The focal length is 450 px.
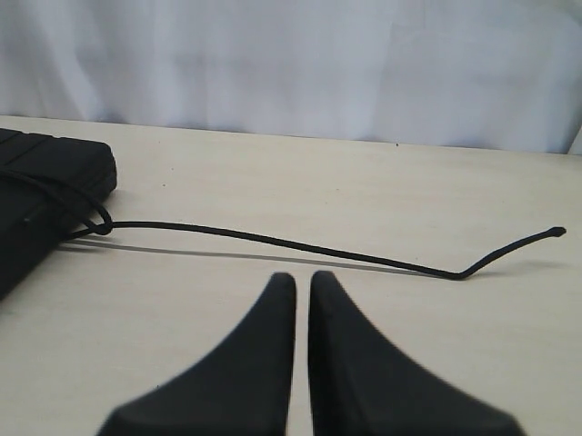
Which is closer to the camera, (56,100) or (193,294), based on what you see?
(193,294)

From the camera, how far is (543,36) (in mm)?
601

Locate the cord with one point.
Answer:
(274, 240)

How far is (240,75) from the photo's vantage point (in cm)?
67.7

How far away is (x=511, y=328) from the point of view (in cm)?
38.4

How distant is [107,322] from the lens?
367 millimetres

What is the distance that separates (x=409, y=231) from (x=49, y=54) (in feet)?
1.911

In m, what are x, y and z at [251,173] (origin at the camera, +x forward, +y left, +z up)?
(0.603, 0.052, 0.034)

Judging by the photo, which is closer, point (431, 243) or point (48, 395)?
point (48, 395)

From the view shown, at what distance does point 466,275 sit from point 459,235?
74 mm

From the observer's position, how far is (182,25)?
645 mm

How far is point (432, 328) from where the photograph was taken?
37.9 cm

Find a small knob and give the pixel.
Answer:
(556, 232)

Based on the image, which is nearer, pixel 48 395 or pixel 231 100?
pixel 48 395

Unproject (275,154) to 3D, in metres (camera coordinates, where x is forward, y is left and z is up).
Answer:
(0.660, 0.021, 0.066)

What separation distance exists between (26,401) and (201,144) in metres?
0.433

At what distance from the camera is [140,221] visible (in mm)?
450

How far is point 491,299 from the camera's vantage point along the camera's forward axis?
1.358ft

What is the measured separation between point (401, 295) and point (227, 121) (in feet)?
1.398
